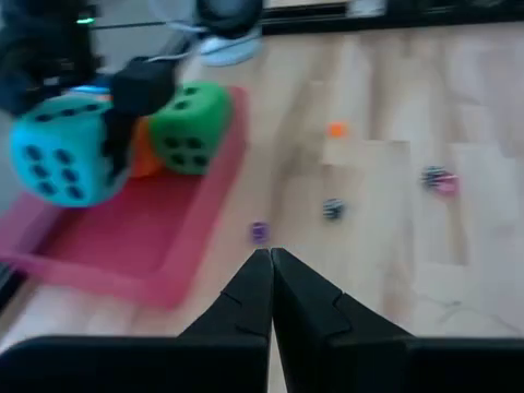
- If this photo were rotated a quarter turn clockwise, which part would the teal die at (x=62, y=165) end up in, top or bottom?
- Top
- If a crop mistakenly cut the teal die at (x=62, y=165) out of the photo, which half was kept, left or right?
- Right
